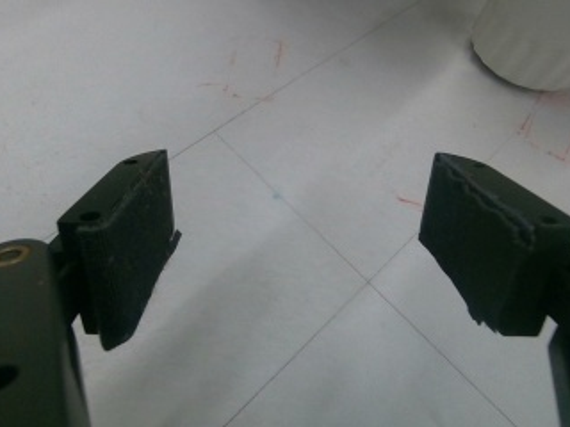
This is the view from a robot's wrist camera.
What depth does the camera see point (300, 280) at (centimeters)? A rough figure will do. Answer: 15 centimetres
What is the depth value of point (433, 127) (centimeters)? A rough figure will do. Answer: 19 centimetres
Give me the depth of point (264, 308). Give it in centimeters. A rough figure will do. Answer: 14 centimetres
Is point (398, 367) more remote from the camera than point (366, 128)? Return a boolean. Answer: false
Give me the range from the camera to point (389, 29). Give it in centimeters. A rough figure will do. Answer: 22 centimetres
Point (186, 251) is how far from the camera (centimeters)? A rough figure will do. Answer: 15 centimetres
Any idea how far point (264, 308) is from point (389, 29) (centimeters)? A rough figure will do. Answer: 17 centimetres
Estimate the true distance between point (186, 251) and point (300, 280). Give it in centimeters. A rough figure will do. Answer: 4 centimetres
